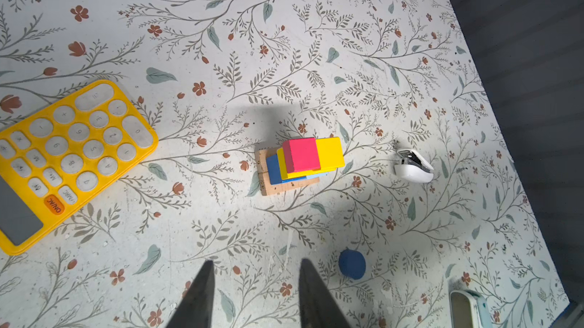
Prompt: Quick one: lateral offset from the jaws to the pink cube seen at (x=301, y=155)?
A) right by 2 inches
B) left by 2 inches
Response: A

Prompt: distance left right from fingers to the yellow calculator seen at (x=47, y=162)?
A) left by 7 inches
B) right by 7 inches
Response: A

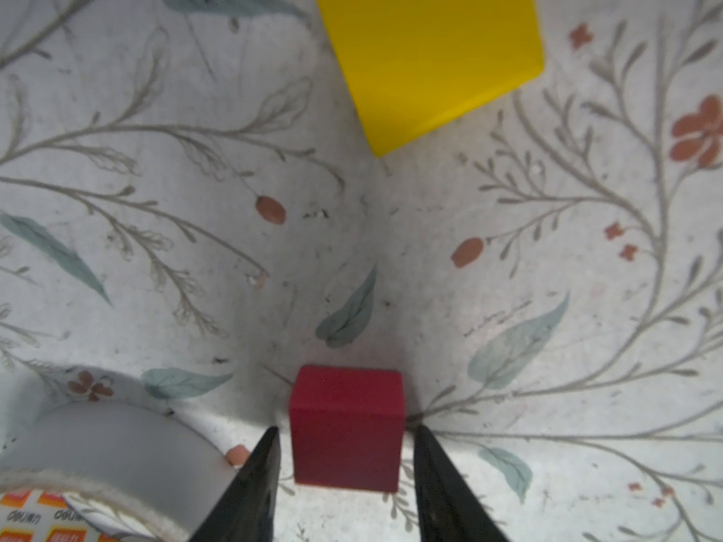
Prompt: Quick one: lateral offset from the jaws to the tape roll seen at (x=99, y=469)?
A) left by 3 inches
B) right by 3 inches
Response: A

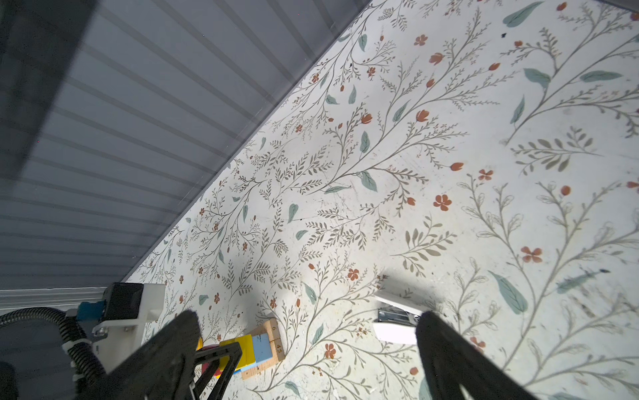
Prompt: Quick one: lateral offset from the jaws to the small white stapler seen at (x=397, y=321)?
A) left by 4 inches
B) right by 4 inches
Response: B

